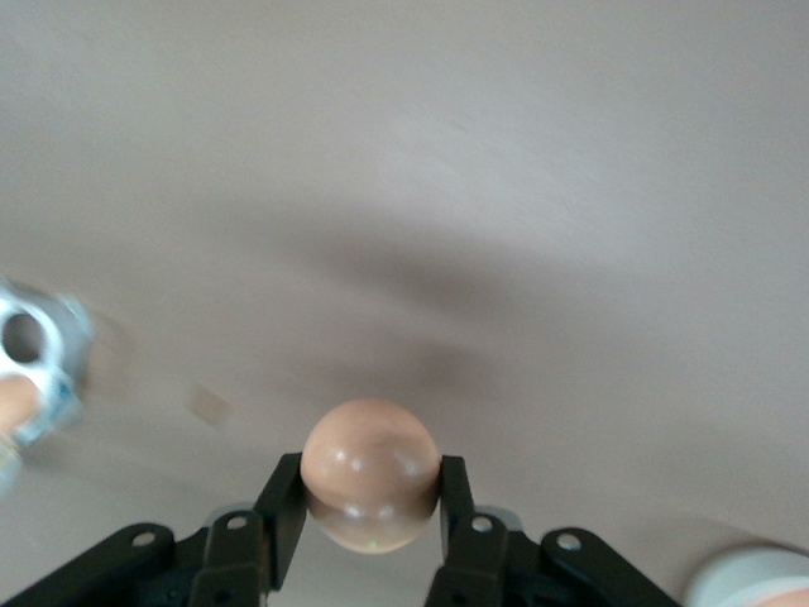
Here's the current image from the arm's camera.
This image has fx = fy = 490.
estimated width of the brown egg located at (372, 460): 0.039m
